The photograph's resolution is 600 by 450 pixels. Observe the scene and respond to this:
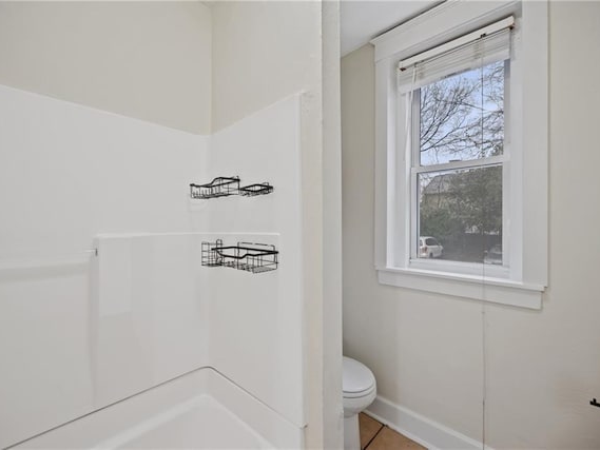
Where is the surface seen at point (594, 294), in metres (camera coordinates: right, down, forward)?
(1.17, 0.28, 1.12)

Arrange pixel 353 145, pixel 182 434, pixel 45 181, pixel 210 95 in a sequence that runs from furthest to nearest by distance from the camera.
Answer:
pixel 353 145, pixel 210 95, pixel 182 434, pixel 45 181

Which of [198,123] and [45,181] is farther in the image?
[198,123]

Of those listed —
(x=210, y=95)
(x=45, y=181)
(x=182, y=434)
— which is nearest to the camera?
(x=45, y=181)

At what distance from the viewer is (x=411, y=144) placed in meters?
1.72

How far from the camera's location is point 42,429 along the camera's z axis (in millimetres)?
923

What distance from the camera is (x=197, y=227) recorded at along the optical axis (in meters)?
1.37

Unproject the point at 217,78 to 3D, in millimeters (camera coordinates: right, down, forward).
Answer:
(-426, -757, 1396)

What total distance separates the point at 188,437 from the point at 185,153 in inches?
51.8

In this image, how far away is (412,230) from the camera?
1732mm

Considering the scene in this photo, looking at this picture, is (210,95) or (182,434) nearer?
(182,434)

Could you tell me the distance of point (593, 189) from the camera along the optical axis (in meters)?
1.12

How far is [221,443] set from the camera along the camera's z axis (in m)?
1.18

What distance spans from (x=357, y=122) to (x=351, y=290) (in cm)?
118

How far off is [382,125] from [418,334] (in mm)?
1301

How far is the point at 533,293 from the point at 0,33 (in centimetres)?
227

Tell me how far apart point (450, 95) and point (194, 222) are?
5.03 ft

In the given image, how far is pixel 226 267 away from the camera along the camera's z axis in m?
1.25

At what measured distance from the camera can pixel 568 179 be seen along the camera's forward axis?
1.17 meters

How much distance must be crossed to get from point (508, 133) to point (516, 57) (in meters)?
0.36

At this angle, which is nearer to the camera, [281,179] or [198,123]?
[281,179]

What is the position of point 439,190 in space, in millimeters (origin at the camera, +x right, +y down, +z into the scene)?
(798, -202, 1592)

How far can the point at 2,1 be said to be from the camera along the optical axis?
873mm
